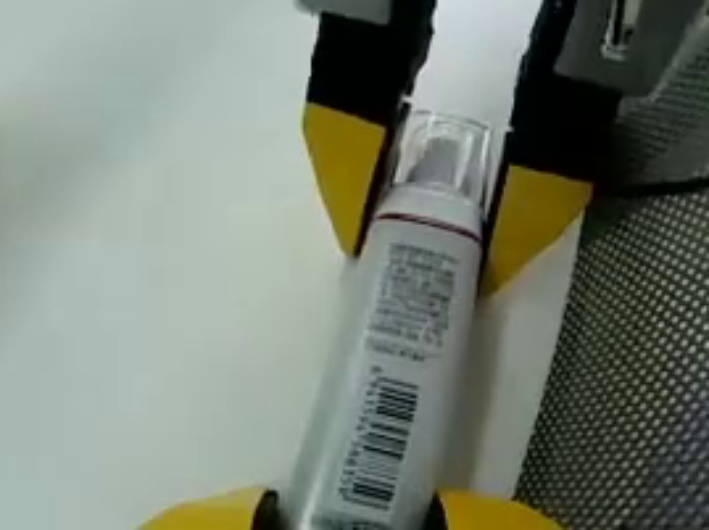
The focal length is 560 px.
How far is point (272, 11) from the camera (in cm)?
23.4
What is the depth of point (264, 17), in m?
0.231
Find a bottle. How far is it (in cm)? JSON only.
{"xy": [372, 454], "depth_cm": 10.4}
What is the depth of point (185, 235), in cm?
16.5
